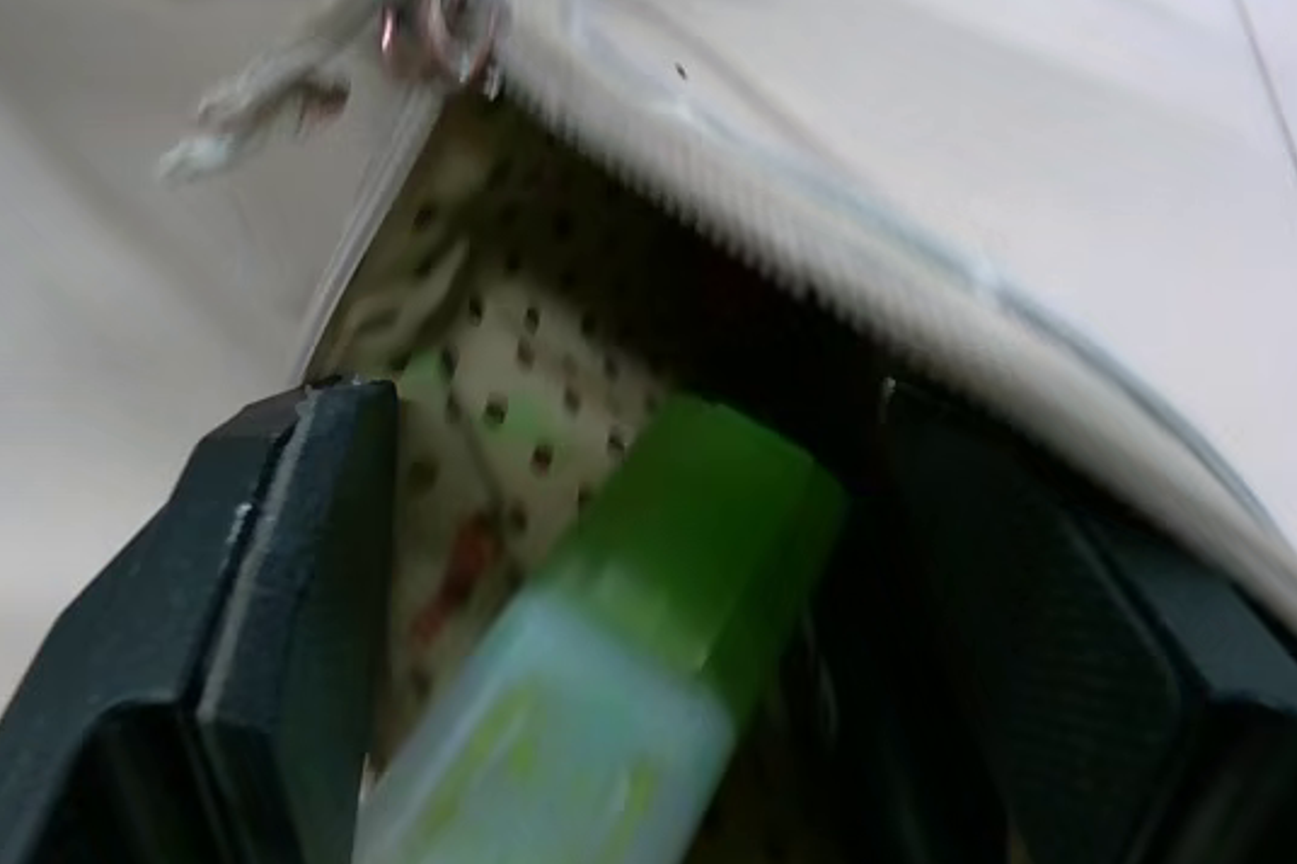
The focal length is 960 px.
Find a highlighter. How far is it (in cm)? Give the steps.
Pixel: (620, 681)
Edges: (493, 622), (735, 751)
Span in pixels = sqrt((735 - 493)**2 + (751 - 622)**2) = 274 px
Physical span ~ 2.5 cm
Depth = focal length * physical span / span in pixels = 960 * 2.5 / 274 = 8.8 cm
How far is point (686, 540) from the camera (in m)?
0.09
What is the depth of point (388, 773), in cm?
8.6
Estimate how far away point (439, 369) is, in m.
0.11
